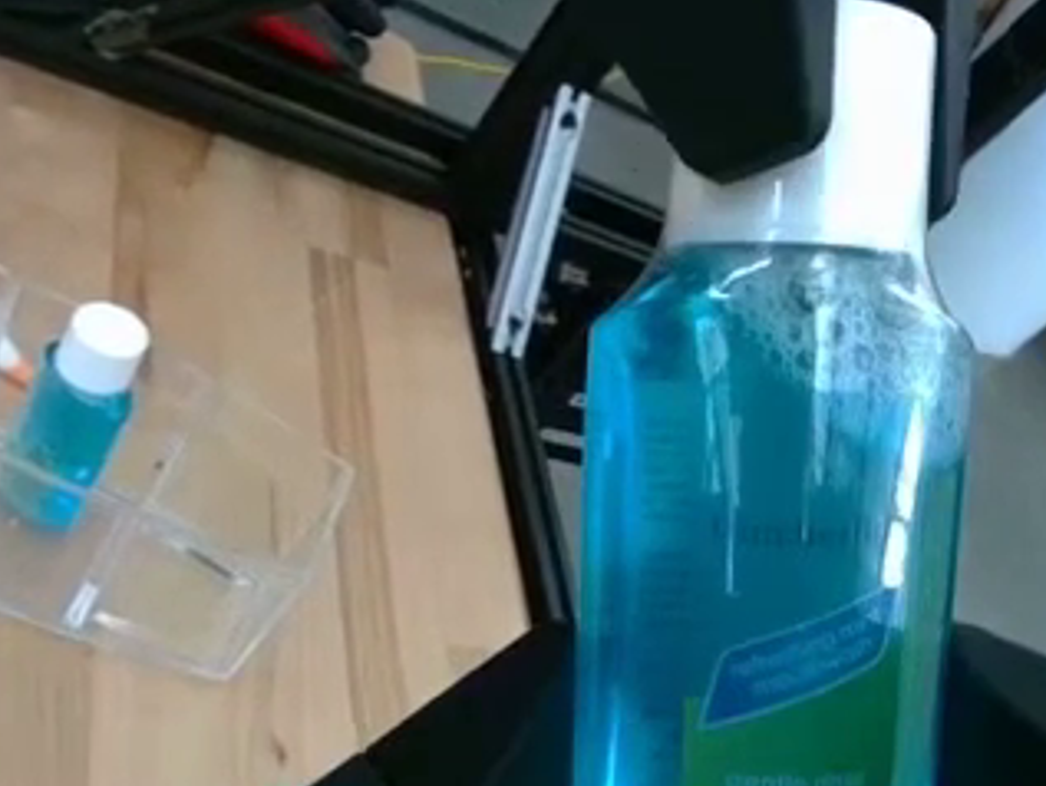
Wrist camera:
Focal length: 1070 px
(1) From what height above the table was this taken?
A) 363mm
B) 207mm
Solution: A)
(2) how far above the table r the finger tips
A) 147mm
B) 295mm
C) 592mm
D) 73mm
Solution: B)
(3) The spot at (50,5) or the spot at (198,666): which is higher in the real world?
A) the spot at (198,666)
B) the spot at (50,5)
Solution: B)
